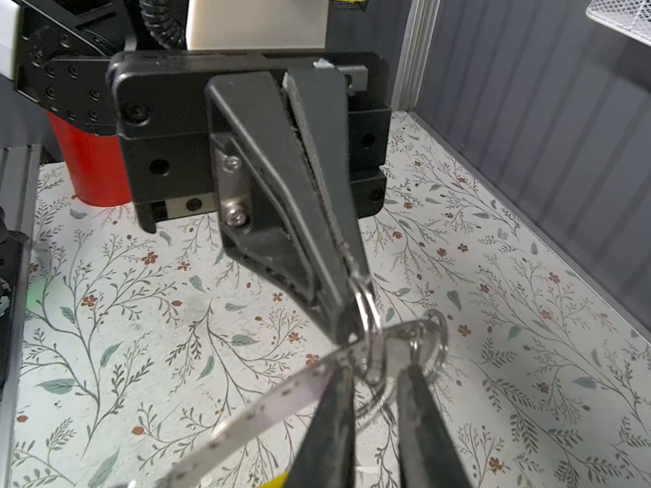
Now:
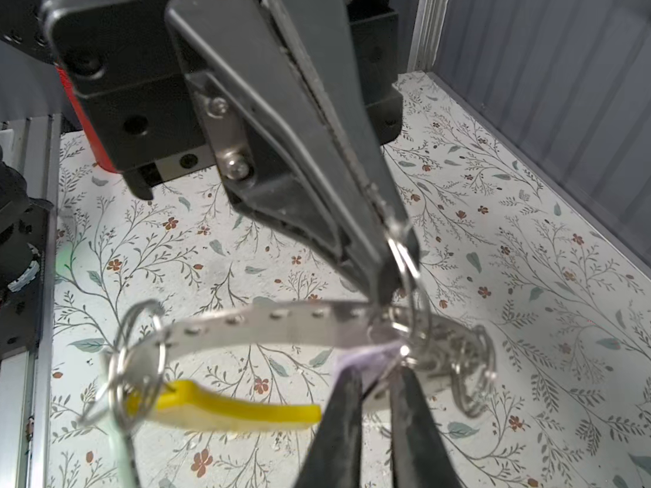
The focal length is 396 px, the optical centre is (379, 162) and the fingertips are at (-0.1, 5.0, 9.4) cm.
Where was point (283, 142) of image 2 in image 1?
[281, 200]
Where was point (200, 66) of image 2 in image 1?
[225, 130]
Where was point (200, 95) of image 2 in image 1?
[220, 152]
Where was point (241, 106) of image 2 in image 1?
[252, 166]
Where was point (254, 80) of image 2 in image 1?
[266, 148]
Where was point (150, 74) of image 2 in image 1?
[183, 129]
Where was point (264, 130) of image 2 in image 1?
[267, 188]
